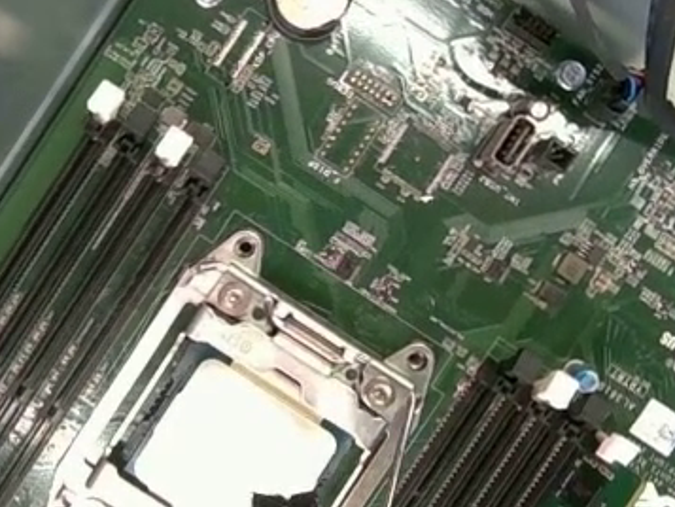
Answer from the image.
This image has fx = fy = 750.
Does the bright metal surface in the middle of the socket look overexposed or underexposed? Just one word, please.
Overexposed
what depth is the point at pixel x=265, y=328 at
The depth is 20.1 cm.
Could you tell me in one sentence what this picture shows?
It shows a close-up of a green computer motherboard with a processor held in a metal socket frame and long dark memory slots on either side.
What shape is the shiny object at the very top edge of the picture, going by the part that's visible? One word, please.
Round
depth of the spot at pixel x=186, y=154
The camera is 19.3 cm from the spot at pixel x=186, y=154.
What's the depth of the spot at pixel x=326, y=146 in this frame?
About 20.4 cm.
